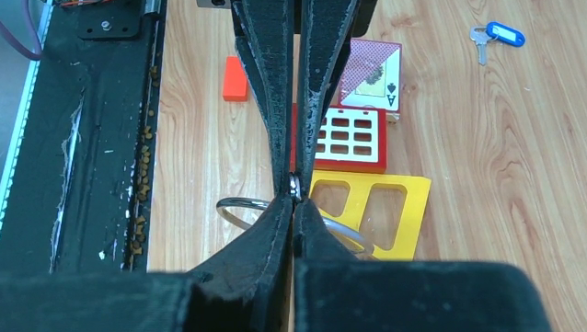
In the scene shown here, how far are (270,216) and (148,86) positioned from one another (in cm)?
36.6

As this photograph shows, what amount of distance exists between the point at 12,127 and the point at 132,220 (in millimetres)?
168

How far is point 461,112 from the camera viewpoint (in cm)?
42.1

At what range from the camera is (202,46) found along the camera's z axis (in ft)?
1.497

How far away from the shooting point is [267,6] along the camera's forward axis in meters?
0.120

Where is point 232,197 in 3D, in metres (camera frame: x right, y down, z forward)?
(-0.059, 0.030, 0.391)

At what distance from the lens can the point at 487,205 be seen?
384 mm

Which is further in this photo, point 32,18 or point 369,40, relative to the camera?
point 32,18

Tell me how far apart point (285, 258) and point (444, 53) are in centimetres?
41.9

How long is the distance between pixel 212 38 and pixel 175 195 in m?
0.191

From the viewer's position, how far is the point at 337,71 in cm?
15.1

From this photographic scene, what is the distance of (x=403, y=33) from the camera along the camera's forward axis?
0.459 metres

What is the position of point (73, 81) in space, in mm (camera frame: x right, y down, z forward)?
(-241, -93, 438)

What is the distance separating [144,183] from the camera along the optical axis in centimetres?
40.3

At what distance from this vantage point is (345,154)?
36.9cm

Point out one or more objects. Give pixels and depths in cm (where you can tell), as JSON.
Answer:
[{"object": "keyring", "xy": [237, 202]}, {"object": "blue key", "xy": [494, 36], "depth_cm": 45.1}]

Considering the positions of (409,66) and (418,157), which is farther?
(409,66)

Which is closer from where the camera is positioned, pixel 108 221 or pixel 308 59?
pixel 308 59
